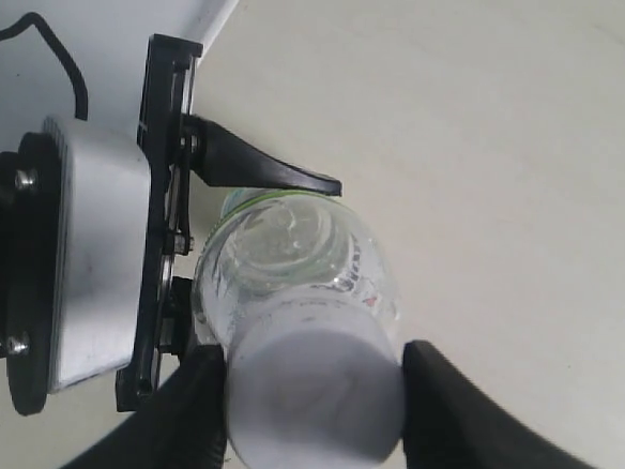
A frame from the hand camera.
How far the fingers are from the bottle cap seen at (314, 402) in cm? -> 1.9 centimetres.
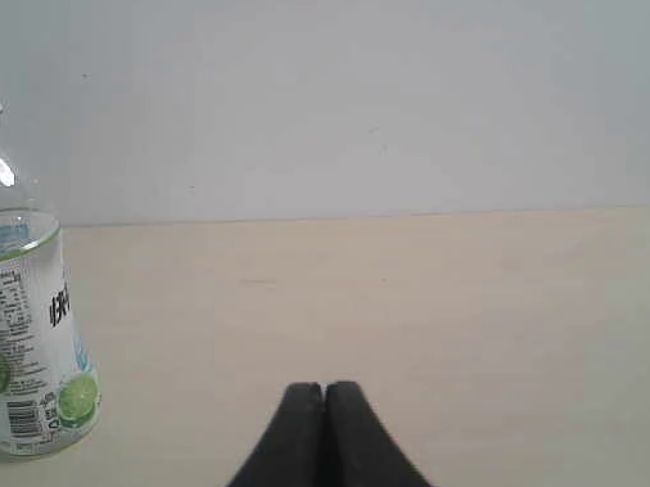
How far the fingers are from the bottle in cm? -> 26.5 centimetres.
